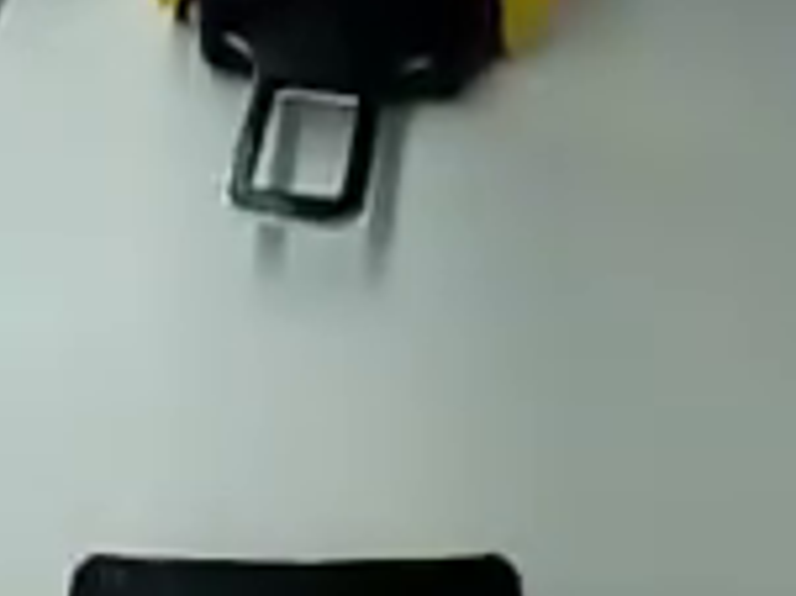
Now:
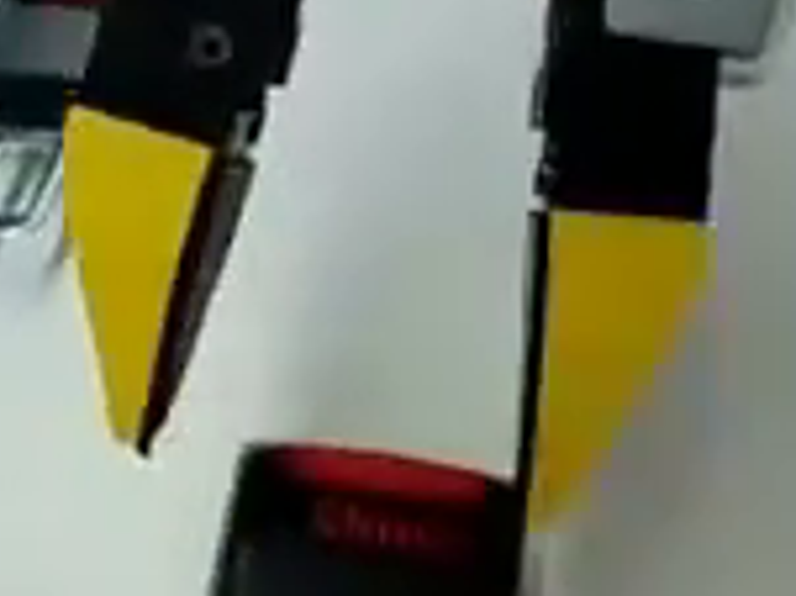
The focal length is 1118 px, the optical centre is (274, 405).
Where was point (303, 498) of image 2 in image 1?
moved
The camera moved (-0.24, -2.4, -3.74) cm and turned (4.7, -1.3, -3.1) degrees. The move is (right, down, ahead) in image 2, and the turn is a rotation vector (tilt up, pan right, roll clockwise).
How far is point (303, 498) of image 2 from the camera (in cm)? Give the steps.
Same point in image 1: it moved, so can't triangulate
Depth ≈ 18.3 cm
